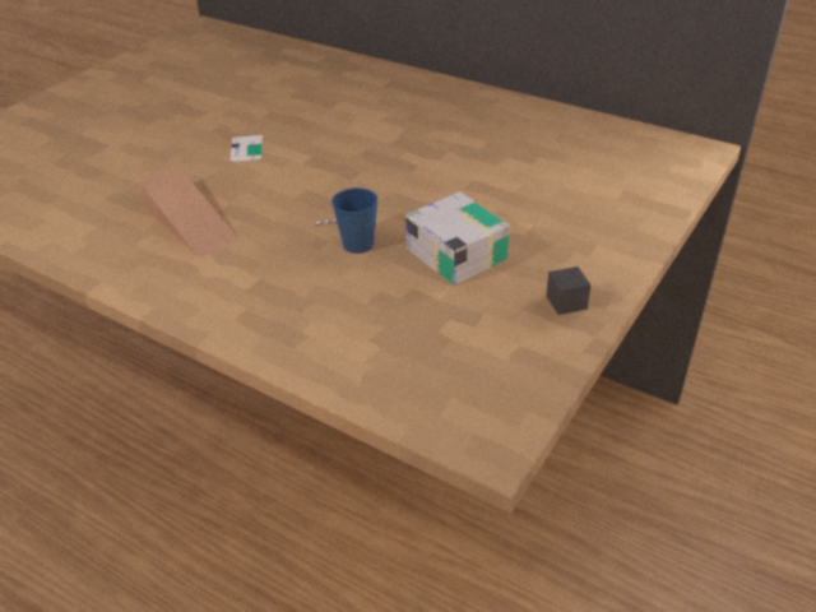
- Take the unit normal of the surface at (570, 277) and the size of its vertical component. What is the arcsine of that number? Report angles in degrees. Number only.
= 90
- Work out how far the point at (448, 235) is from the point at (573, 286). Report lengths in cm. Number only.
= 19
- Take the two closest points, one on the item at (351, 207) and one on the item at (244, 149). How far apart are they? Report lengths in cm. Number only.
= 29
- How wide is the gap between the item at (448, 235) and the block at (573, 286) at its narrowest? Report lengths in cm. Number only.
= 9
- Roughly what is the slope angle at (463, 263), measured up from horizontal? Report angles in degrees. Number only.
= 90
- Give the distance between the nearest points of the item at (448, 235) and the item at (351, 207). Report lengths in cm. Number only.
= 4
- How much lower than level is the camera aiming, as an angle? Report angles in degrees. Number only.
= 40
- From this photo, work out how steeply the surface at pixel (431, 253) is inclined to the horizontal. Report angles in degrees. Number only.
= 90
